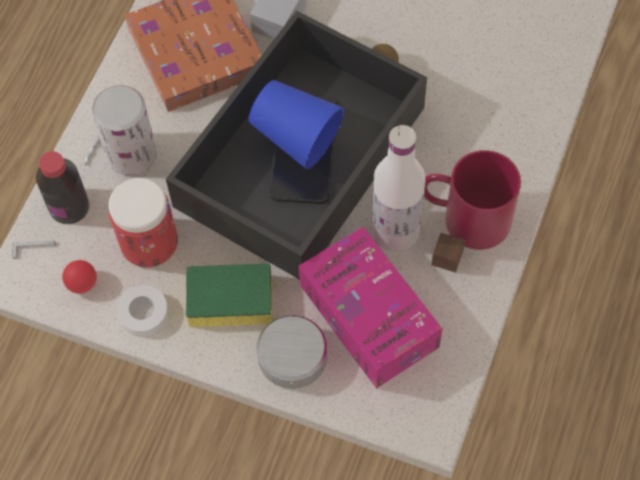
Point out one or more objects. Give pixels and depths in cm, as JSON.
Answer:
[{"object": "jar", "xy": [143, 222], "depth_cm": 158.9}, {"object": "box", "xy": [370, 307], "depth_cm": 158.9}]

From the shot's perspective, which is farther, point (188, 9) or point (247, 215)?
point (188, 9)

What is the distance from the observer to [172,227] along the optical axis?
164.5 cm

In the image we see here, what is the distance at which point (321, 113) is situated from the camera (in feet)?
5.464

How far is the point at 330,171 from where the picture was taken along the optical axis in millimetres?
1731

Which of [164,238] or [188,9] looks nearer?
[164,238]

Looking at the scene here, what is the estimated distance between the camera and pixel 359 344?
1568 millimetres

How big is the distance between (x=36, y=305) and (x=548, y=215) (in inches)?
54.52

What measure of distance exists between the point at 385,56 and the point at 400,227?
24.4 cm

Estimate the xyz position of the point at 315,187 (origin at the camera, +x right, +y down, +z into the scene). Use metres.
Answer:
(-0.006, -0.068, 1.720)

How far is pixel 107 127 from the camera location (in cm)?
163.9

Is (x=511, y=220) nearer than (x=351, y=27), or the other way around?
(x=511, y=220)

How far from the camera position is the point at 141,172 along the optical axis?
173.9 cm

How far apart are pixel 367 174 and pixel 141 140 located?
11.32 inches

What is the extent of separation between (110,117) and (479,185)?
18.59 inches

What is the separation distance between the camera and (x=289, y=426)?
8.451ft

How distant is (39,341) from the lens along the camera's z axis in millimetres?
2664

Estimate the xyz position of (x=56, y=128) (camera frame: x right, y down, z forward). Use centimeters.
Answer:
(-56.8, -24.0, 288.4)
